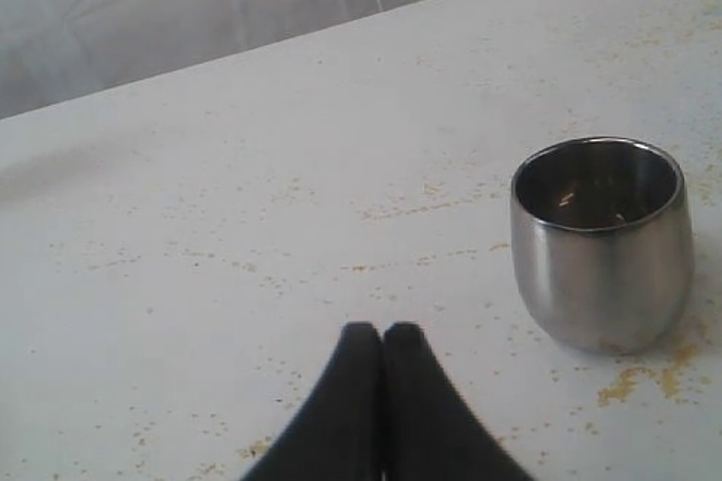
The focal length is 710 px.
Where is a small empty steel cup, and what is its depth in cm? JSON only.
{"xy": [605, 240], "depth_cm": 27.2}
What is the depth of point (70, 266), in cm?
46.7
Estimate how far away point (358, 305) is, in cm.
37.2
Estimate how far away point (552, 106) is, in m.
0.490
